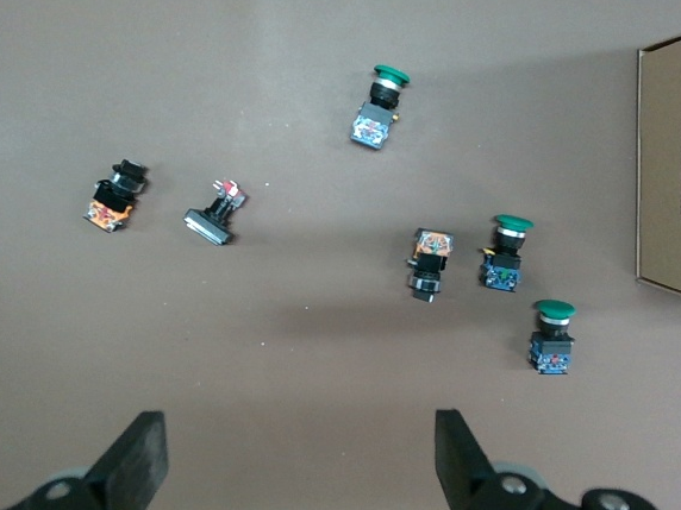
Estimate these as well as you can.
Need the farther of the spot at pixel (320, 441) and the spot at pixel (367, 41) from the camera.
the spot at pixel (320, 441)
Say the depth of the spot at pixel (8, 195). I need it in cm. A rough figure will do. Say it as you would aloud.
fifty centimetres
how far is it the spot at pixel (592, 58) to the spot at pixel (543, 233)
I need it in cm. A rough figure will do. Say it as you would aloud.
eighteen centimetres
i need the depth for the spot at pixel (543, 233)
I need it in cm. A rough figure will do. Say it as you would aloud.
fifty-one centimetres
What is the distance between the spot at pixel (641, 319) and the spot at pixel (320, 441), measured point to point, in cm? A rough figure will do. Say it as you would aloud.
forty centimetres
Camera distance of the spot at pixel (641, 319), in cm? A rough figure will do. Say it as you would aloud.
fifty-three centimetres
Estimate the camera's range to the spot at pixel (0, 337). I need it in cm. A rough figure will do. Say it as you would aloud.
fifty-three centimetres
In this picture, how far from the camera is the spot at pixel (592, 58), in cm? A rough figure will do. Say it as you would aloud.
forty-seven centimetres
